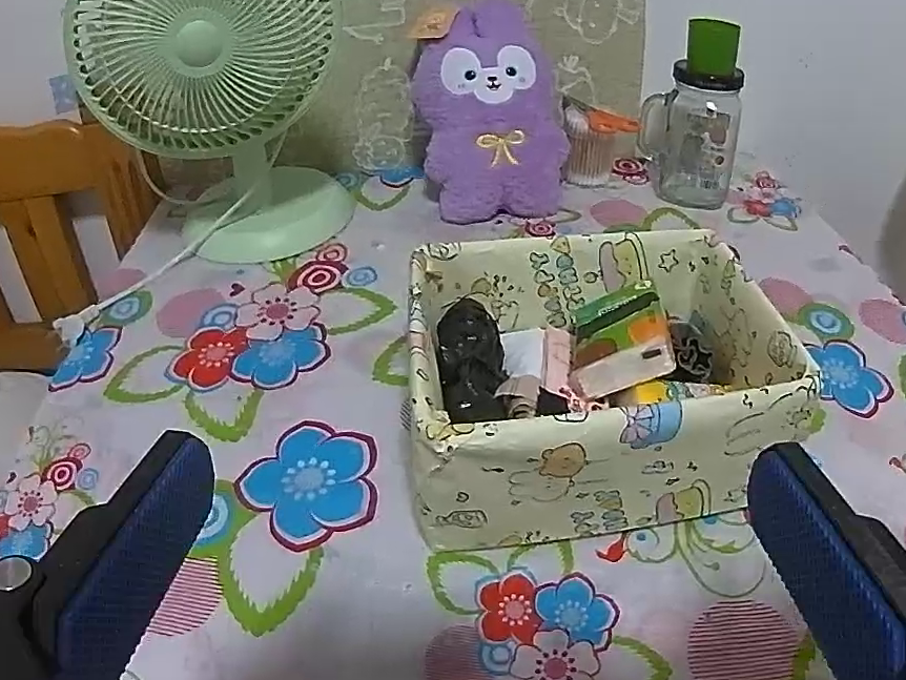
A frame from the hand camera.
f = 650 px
**Question:** After a 180-degree roll of the camera about its lens axis, is the green desk fan pictured to the right or left of the purple plush toy?
**Answer:** right

**Question:** On a centred gripper, which side is a bumper pad against the green desk fan least needed, right or left?
**Answer:** right

**Question:** Which is horizontally closer to the image's left edge, the green cap at 711,46 or the purple plush toy?
**Answer:** the purple plush toy

**Question:** If the robot was trying to centre the green cap at 711,46, did its aim overshoot to the left?
**Answer:** yes

